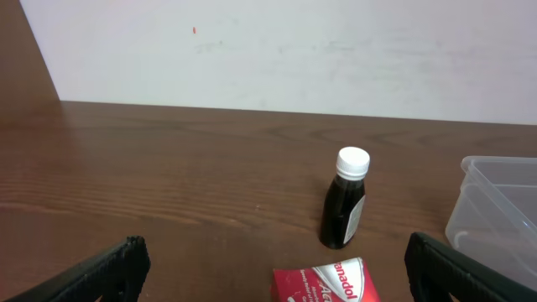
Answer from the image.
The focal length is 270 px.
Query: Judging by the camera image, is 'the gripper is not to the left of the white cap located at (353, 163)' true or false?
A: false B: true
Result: A: false
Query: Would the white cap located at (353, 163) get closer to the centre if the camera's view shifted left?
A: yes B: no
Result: B: no
